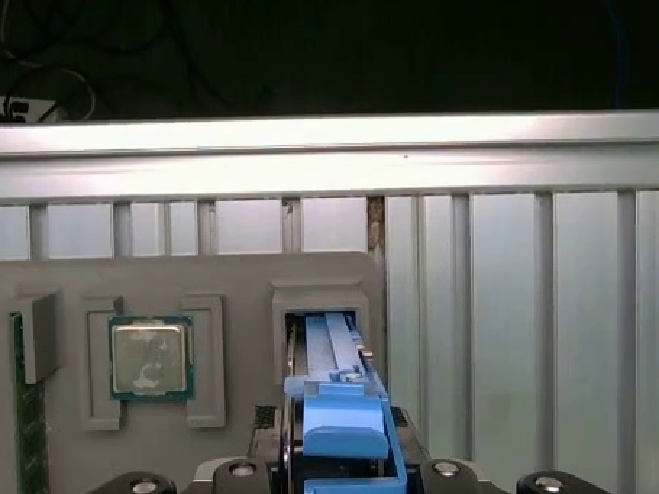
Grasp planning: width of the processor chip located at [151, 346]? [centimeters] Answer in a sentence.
That'd be about 3.5 centimetres.
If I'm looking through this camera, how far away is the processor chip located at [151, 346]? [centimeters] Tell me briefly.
25.0 centimetres or so.
